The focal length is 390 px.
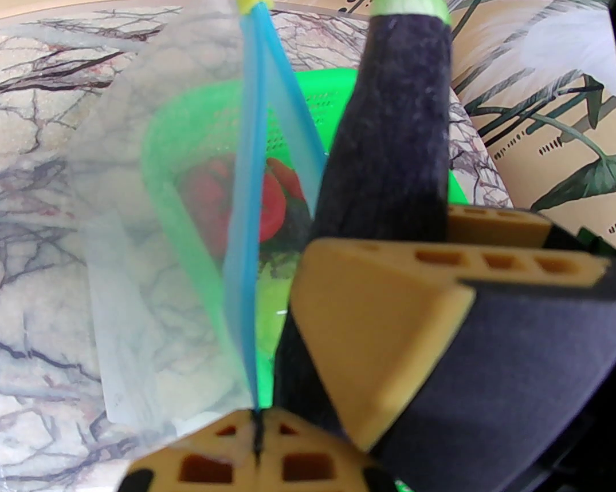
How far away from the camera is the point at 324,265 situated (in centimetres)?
7.7

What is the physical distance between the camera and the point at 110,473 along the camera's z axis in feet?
0.69

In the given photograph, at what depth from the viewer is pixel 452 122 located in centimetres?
58.5

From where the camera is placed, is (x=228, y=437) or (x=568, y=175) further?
(x=568, y=175)

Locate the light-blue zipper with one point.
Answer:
(249, 182)

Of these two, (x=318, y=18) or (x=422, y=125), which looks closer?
(x=422, y=125)

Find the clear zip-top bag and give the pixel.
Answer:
[96,241]

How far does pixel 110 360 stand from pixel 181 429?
74mm

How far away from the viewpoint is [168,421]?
0.808ft

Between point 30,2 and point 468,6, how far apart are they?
0.74 m

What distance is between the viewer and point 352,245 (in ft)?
0.25

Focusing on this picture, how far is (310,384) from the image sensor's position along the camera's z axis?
9.4 cm

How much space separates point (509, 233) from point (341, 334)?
59 mm

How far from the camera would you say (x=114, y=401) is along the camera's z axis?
231 millimetres

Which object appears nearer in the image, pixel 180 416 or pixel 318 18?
pixel 180 416

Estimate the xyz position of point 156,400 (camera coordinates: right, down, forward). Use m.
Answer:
(-0.108, 0.114, 0.248)

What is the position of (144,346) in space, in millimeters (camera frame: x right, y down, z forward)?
(-118, 75, 256)

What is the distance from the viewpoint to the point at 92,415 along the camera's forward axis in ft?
0.72

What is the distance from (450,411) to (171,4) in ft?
1.60
